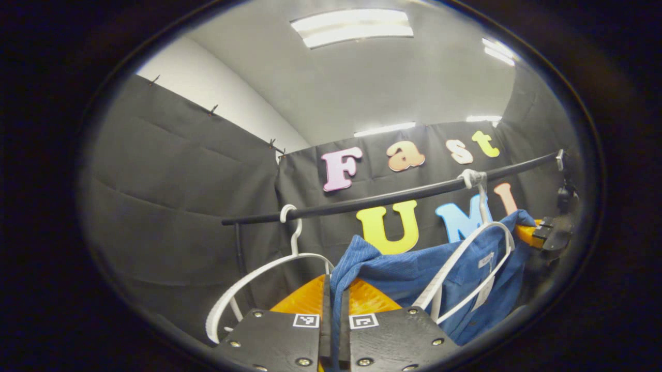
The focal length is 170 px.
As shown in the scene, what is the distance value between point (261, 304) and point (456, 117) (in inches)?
148.10

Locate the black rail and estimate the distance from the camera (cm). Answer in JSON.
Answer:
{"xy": [393, 196], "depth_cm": 22.7}

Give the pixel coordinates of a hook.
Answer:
(473, 178)

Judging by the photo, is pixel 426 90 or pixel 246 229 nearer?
pixel 246 229

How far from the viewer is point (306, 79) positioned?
152.3cm

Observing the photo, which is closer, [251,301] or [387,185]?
[251,301]

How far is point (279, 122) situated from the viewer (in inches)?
76.91

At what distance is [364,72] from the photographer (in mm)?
1465

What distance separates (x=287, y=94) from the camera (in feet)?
5.639

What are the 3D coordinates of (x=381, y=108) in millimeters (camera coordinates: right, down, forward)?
(759, -1348, 2130)

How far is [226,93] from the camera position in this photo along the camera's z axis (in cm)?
102.1

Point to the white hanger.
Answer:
[465, 258]

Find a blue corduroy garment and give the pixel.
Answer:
(414, 274)

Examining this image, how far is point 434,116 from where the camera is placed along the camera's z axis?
86.74 inches

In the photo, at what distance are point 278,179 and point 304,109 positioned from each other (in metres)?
1.482

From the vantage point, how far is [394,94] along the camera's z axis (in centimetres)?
181.2

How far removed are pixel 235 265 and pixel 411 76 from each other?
8.742ft

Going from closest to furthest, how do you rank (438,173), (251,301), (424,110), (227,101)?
(251,301) → (438,173) → (227,101) → (424,110)

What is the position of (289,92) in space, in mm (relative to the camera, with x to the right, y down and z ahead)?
(-513, -1354, 1689)

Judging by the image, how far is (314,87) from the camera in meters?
1.674

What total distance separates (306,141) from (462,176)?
2.858m
